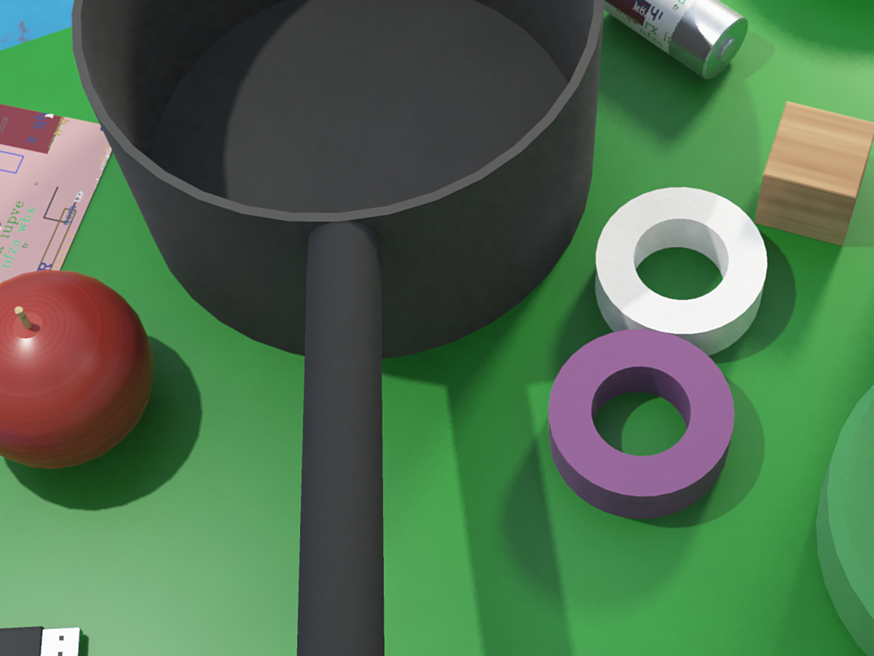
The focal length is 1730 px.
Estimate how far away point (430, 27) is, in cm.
65.4
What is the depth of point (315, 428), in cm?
46.5
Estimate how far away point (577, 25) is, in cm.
59.8
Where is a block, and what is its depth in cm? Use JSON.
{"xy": [814, 173], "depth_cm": 58.0}
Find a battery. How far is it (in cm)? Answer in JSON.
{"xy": [686, 30], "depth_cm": 62.2}
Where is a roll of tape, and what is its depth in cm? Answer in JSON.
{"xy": [660, 377], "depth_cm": 56.7}
